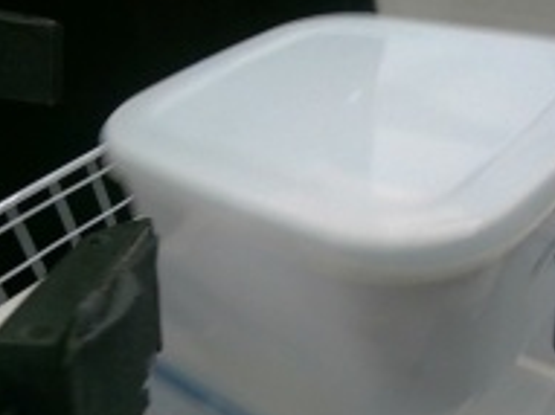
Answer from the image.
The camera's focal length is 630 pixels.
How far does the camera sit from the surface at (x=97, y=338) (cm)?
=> 7.5 cm.
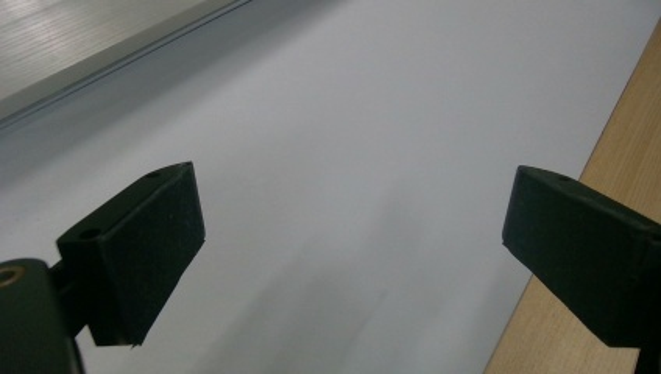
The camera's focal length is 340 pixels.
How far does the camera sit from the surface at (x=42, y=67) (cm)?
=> 18.8 cm.
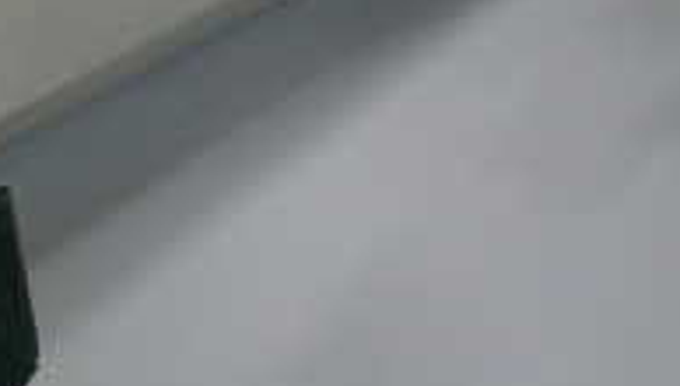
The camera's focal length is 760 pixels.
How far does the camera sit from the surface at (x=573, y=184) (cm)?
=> 25.0 cm.
